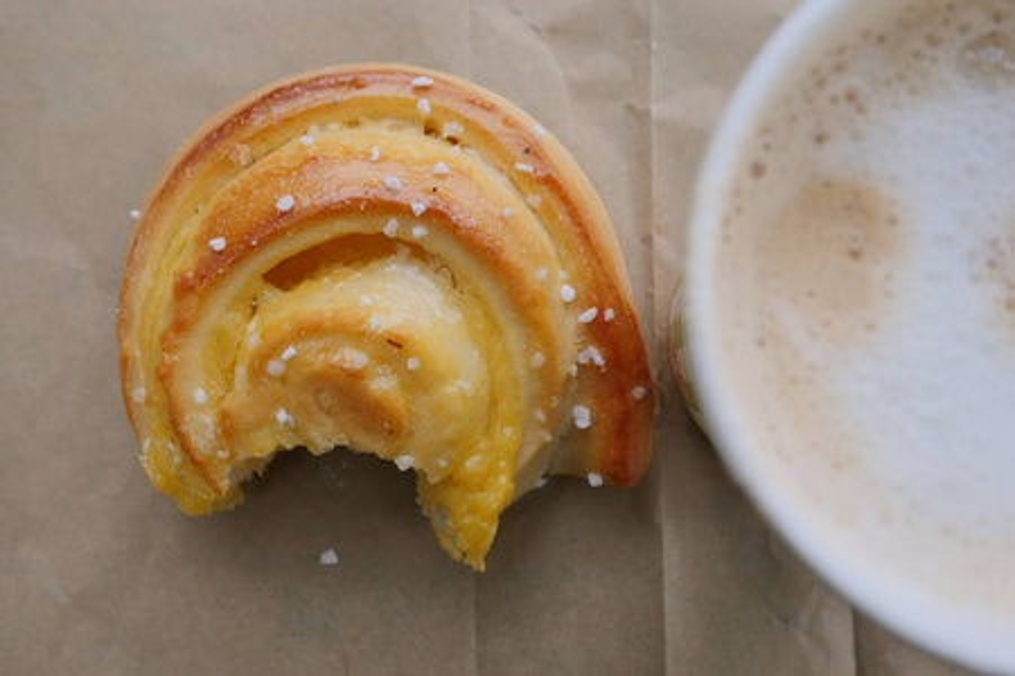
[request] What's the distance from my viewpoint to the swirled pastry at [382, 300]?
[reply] 30.1 cm
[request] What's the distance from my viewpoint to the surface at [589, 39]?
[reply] 34.6 cm
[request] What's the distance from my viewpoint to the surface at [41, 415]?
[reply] 34.7 cm
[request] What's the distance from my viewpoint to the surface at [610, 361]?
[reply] 32.1 cm
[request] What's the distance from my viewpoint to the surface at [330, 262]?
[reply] 31.2 cm
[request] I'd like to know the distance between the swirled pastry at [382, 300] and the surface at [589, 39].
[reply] 8.3 cm
